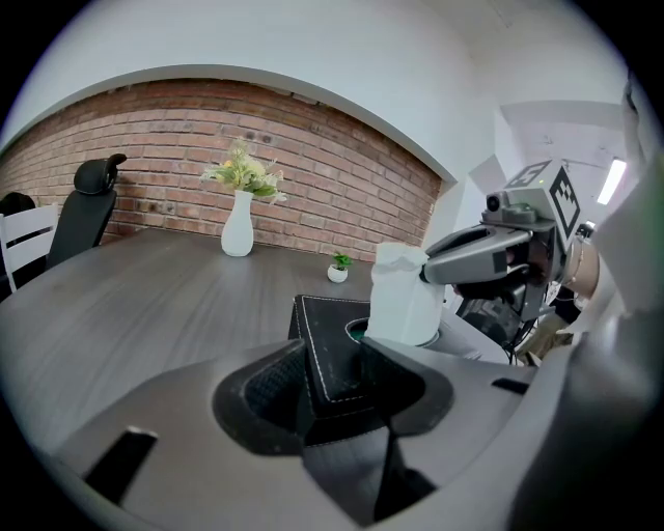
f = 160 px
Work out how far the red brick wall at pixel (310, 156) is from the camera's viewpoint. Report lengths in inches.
Approx. 23.7 in.
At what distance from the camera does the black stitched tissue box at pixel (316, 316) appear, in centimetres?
Approx. 14.0 cm.
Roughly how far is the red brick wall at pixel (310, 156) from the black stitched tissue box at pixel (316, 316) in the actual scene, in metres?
Approx. 0.705 m.
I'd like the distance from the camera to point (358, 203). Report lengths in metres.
Approx. 0.758 m.
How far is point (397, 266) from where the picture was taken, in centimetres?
Approx. 11.7 cm.
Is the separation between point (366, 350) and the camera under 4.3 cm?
No.
